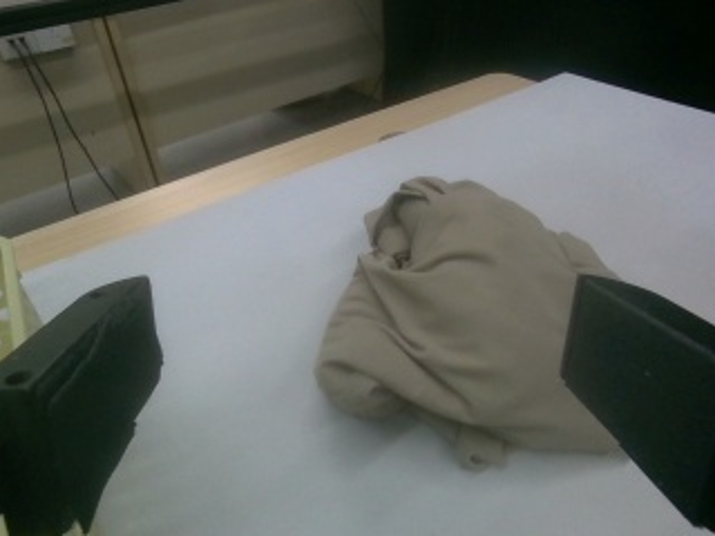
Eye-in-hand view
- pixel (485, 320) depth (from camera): 0.224 meters
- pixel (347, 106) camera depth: 2.022 meters
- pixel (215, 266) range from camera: 0.344 meters
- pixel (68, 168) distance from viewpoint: 1.278 meters
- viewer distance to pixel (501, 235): 0.247 meters
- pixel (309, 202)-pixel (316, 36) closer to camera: pixel (309, 202)
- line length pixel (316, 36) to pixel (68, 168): 0.891 meters
